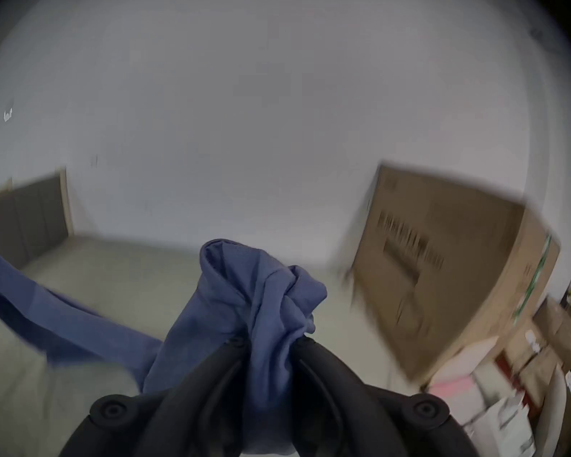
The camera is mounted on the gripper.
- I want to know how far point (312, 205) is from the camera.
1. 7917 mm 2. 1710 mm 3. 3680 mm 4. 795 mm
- 4
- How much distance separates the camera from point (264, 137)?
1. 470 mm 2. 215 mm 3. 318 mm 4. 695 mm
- 4
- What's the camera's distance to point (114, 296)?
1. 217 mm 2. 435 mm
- 2
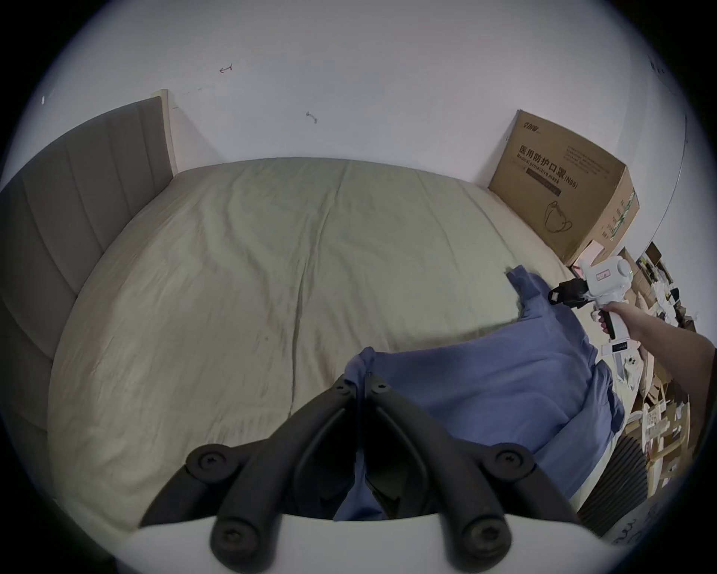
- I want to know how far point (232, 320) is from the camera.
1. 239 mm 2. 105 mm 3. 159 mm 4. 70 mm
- 1
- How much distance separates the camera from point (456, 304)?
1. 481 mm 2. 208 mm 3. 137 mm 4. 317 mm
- 4
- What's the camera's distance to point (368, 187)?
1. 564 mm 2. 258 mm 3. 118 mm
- 1
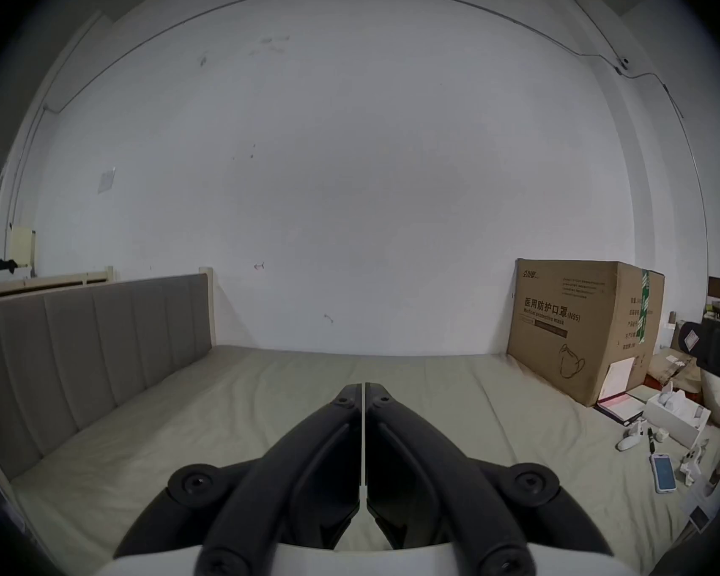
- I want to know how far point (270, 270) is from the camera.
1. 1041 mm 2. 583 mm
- 1
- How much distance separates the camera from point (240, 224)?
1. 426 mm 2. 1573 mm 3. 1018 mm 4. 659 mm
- 3
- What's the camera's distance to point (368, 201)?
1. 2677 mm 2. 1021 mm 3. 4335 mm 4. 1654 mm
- 2
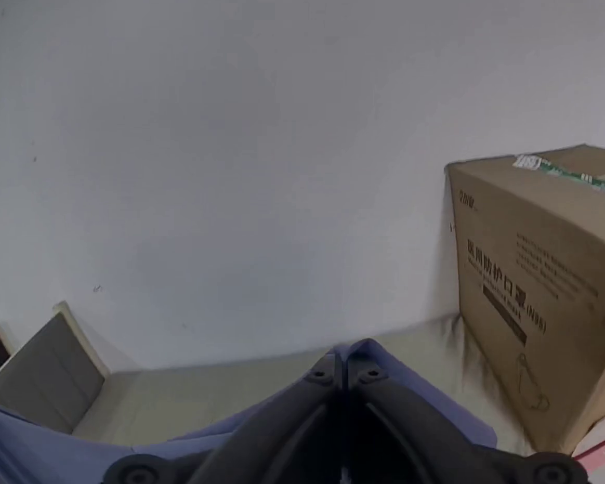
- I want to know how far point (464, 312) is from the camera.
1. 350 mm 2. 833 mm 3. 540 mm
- 2
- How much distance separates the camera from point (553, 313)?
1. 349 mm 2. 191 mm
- 1
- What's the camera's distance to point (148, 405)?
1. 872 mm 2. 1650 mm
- 1
